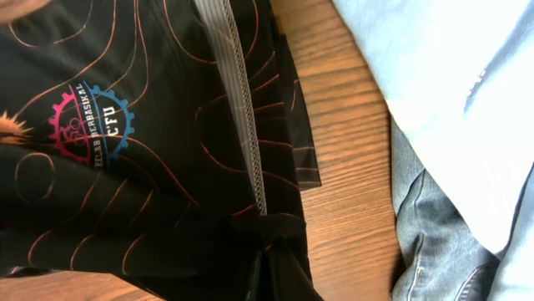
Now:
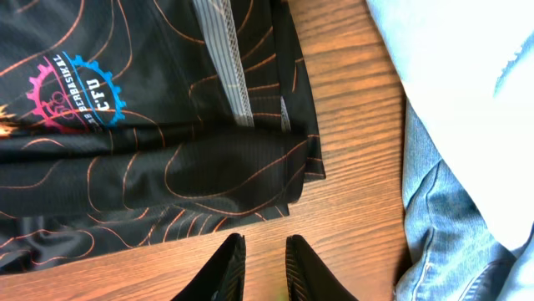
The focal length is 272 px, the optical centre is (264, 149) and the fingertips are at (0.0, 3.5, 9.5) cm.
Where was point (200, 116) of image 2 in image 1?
[204, 143]
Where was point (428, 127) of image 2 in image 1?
[412, 141]
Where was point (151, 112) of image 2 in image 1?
[154, 140]
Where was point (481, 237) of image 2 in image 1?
[466, 241]
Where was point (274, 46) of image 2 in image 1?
[277, 68]
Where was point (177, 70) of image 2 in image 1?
[186, 95]
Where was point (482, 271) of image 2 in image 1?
[471, 275]
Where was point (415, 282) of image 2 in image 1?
[408, 286]
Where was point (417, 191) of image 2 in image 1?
[406, 198]
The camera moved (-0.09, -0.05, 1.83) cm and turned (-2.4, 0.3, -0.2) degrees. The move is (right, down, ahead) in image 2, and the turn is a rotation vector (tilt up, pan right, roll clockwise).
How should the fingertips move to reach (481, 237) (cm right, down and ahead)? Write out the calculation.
Match in image 1: (466, 241)
Lens distortion: small
With the camera's turn undone = (466, 241) rotated by (2.4, -0.3, 0.2) degrees = (461, 229)
Disparity in x = 461 - 481 = -20 px
Pixels from centre = 461 - 264 = 197 px
Depth = (focal length * move right - pixels from centre * move ahead) / disparity = (272 * (-0.09) - 197 * 1.83) / (-20) = (-24.48 - 360.51) / (-20) = -384.99 / (-20) = 19.2 cm
Right of the camera ≈ 15.6 cm
Down from the camera ≈ 6.4 cm
Offset = (right, down, depth) - fingertips = (15.6, 6.4, 19.2) - (0.0, 3.5, 9.5) = (15.6, 2.9, 9.7) cm
If I closed now, would that point be between the fingertips? no
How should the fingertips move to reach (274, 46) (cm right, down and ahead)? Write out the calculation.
Match in image 1: (277, 68)
Lens distortion: small
With the camera's turn undone = (277, 68) rotated by (2.4, -0.3, 0.2) degrees = (276, 55)
Disparity in y = 55 - 46 = 9 px, too small to triangulate
Depth by eye ≈ 12.5 cm
Right of the camera = (x - centre x) * depth / focal length = (274 - 264) * 12.5 / 272 = 0.5 cm
Down from the camera = (y - centre y) * depth / focal length = (46 - 149) * 12.5 / 272 = -4.7 cm
Offset = (right, down, depth) - fingertips = (0.5, -4.7, 12.5) - (0.0, 3.5, 9.5) = (0.5, -8.2, 3.0) cm
If I closed now, would that point be between the fingertips? no
